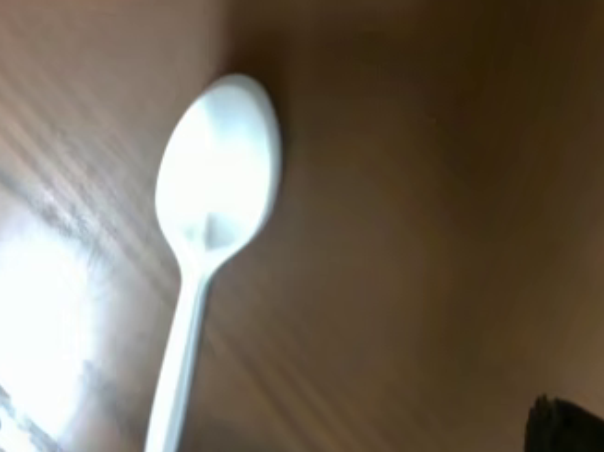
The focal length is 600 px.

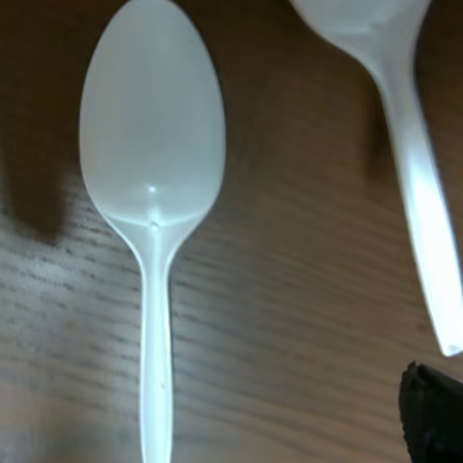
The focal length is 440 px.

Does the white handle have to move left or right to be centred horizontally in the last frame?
left
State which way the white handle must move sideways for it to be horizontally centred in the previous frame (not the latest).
right
